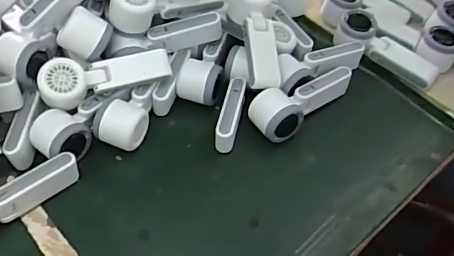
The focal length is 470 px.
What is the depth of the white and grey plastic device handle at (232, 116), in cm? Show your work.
Opposite edges: (239, 78), (220, 153)
Physical size ≈ 10.2 cm
Apparent size = √((239 - 220)² + (153 - 78)²) = 77 px
Distance = focal length × physical size / apparent size = 470 × 10.2 / 77 = 62.3 cm
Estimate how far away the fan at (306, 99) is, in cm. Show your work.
Opposite edges: (263, 134), (347, 66)
Physical size ≈ 15.2 cm
Apparent size = √((347 - 263)² + (134 - 66)²) = 108 px
Distance = focal length × physical size / apparent size = 470 × 15.2 / 108 = 66.1 cm
